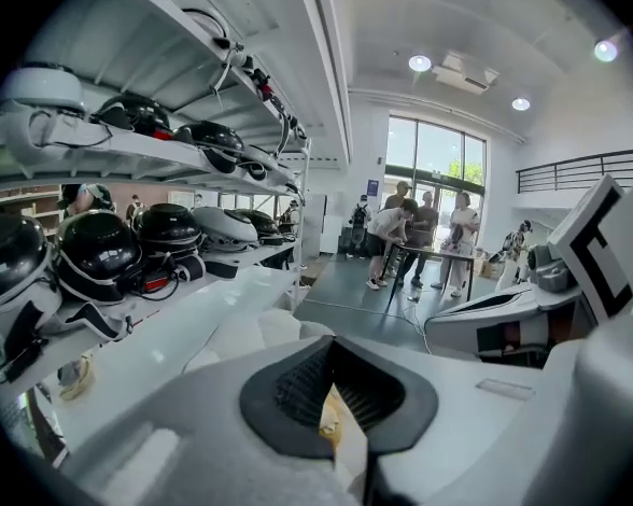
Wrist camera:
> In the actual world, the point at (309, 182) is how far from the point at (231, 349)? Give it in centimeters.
447.1
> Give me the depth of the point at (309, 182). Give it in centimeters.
435.6
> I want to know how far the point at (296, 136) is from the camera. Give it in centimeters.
105.7
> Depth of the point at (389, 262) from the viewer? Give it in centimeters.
243.8
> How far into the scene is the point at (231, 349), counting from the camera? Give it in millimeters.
545
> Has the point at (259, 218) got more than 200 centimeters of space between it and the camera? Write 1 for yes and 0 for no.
0
